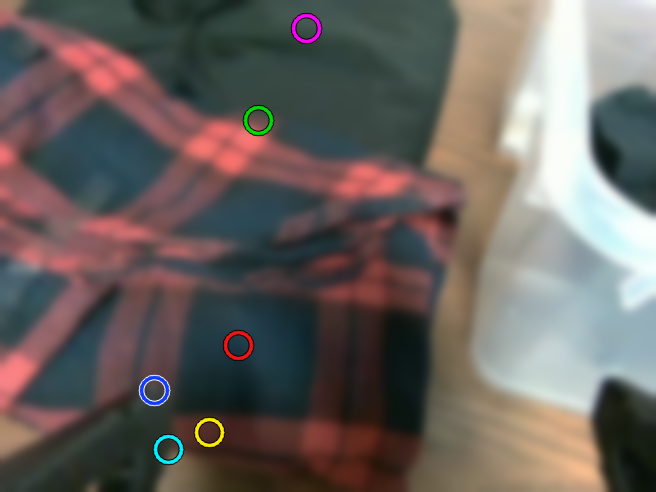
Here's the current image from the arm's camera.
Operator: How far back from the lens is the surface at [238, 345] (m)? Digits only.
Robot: 0.17
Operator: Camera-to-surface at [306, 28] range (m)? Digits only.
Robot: 0.27
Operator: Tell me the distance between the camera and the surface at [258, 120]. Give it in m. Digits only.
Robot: 0.24
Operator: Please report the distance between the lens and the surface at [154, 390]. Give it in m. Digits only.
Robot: 0.10
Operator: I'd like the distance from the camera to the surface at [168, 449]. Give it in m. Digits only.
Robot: 0.10
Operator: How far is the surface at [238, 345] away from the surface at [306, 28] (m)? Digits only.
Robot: 0.20
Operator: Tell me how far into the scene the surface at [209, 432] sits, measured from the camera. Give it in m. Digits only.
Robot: 0.17
